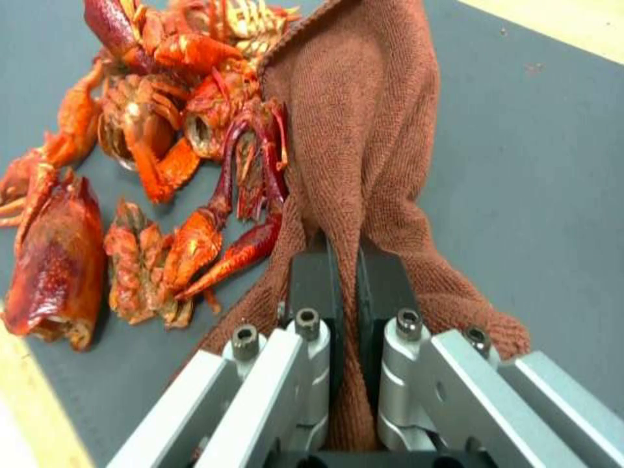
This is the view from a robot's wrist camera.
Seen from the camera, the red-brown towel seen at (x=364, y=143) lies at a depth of 144 mm.
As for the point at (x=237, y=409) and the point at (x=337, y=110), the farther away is the point at (x=337, y=110).
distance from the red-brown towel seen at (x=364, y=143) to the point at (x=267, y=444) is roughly 109 mm
